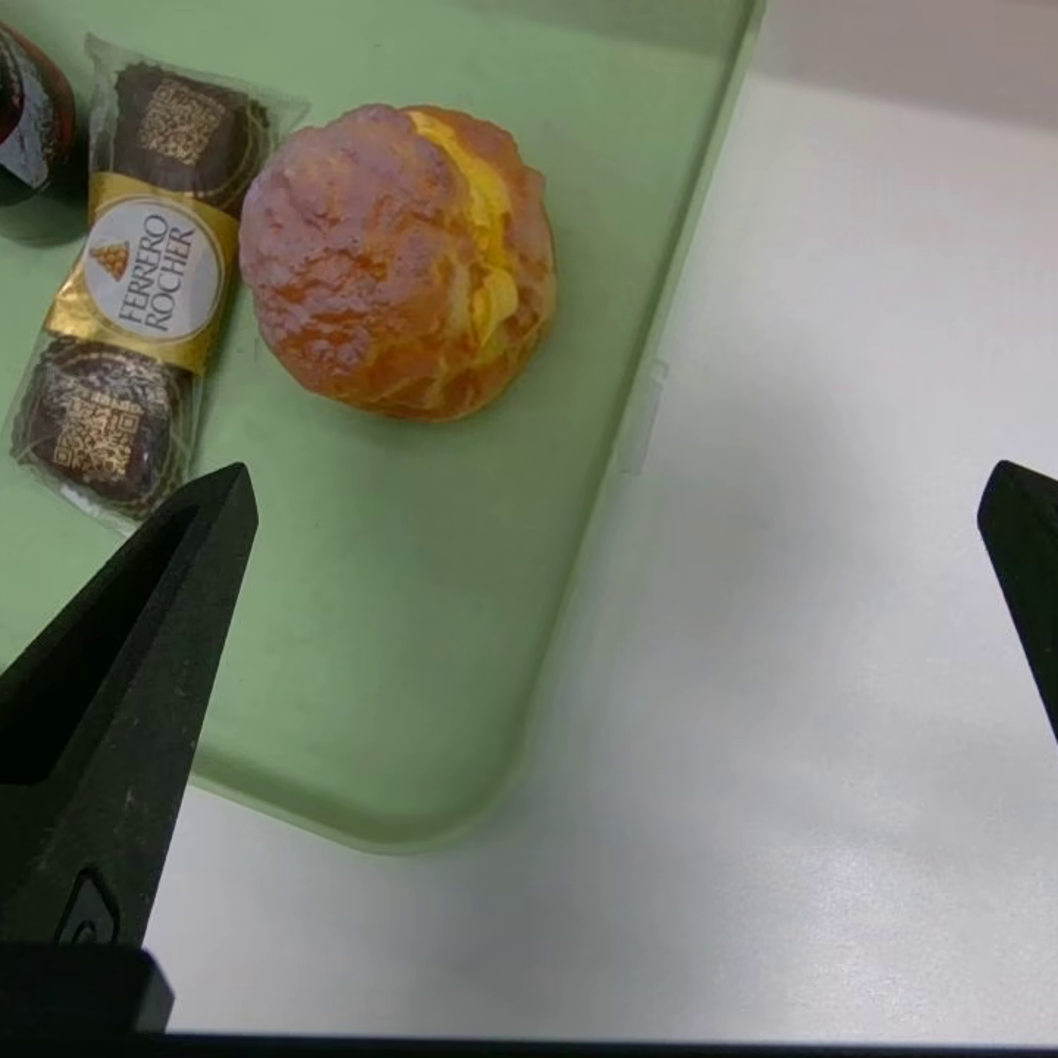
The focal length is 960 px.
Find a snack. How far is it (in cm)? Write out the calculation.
Location: (397, 252)
Opposite edges: (242, 254), (554, 270)
Size in pixels = sqrt((554 - 242)^2 + (270 - 254)^2) = 312 px
Actual size: about 7.3 cm
Depth = focal length * actual size / size in pixels = 960 * 7.3 / 312 = 22.5 cm
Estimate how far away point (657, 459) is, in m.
0.248
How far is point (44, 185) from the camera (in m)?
0.255
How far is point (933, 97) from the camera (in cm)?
25.2
